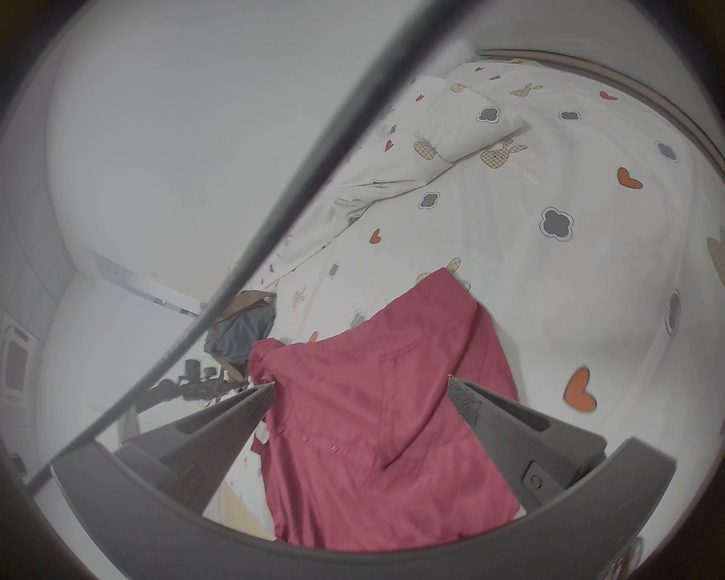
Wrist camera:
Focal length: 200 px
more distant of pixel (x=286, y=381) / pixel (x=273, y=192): pixel (x=273, y=192)
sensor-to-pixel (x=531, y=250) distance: 0.189 m
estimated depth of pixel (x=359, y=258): 0.441 m
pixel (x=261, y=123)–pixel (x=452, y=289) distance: 1.044 m
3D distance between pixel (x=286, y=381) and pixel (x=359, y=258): 0.336 m
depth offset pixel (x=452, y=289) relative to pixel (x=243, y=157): -0.532 m
